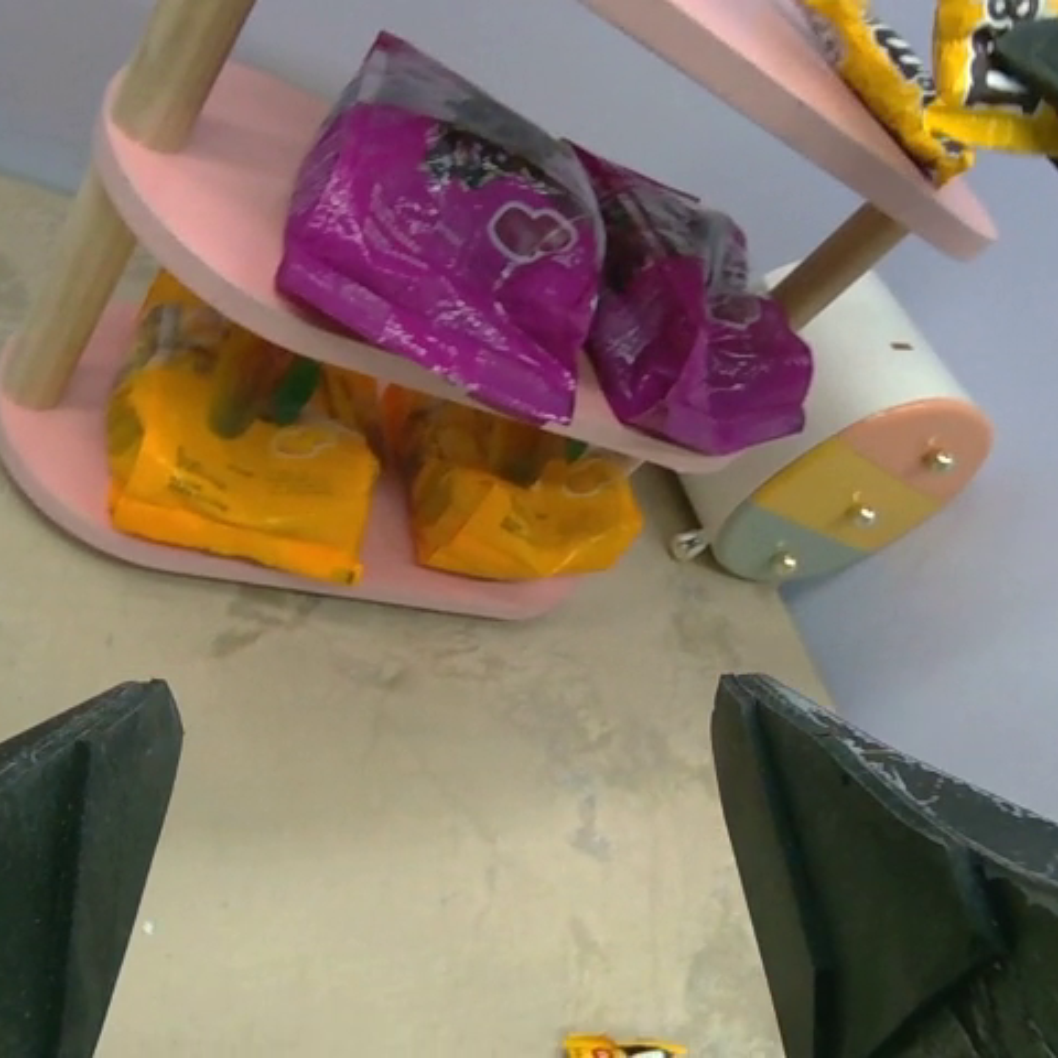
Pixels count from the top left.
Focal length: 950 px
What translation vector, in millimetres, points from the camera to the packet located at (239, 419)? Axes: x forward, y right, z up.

[484, -132, 60]

